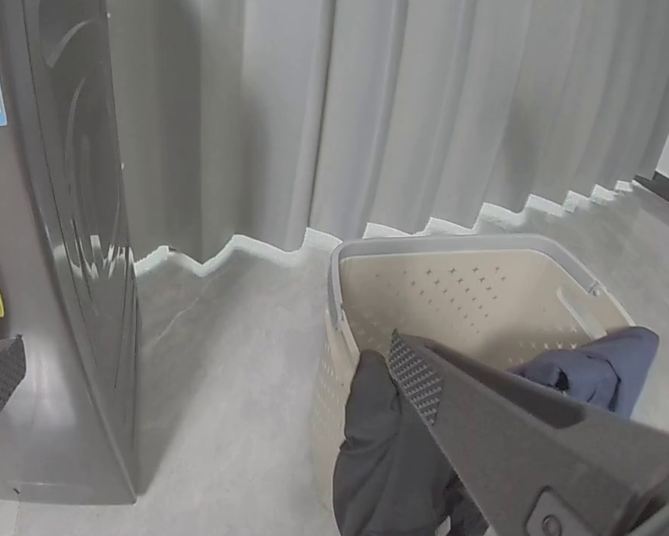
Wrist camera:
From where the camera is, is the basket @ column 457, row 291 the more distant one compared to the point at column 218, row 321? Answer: No.
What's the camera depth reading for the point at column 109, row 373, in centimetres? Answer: ~38.2 cm.
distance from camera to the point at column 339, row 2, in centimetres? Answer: ~72.3 cm.
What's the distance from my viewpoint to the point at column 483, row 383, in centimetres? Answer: ~9.2 cm.
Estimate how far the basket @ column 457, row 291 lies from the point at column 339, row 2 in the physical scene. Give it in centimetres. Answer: ~61.1 cm.
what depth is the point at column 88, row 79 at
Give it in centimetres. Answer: ~29.5 cm.
